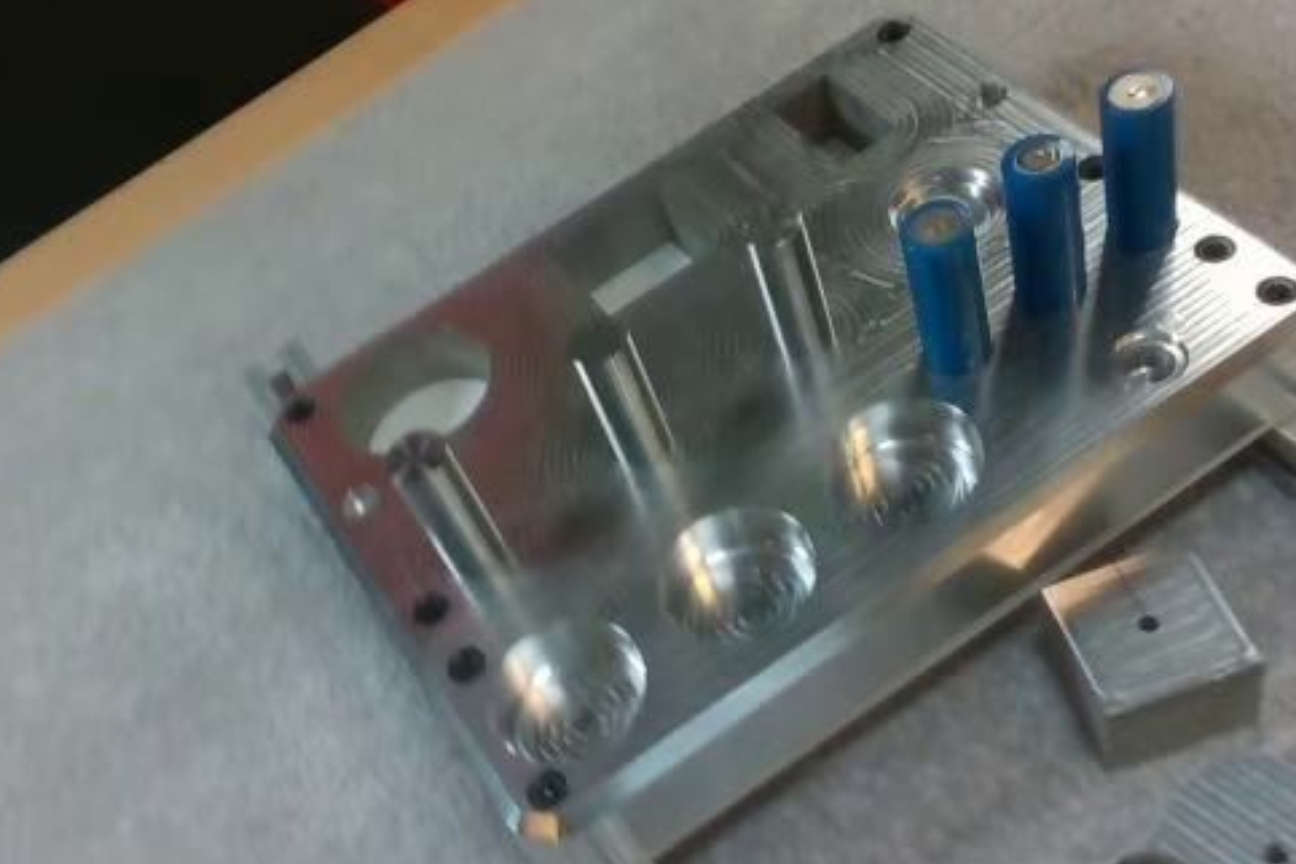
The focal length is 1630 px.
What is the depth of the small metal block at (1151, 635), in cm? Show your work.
Physical size ≈ 4.7 cm
Opposite edges: (1127, 562), (1187, 743)
Apparent size = √((1187 - 1127)² + (743 - 562)²) = 191 px
Distance = focal length × physical size / apparent size = 1630 × 4.7 / 191 = 40.1 cm
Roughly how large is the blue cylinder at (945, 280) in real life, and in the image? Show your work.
Physical size ≈ 4.8 cm
Opposite edges: (930, 199), (963, 373)
Apparent size = √((963 - 930)² + (373 - 199)²) = 177 px
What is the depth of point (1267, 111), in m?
0.536
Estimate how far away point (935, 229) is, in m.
0.401
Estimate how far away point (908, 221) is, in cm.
40.7
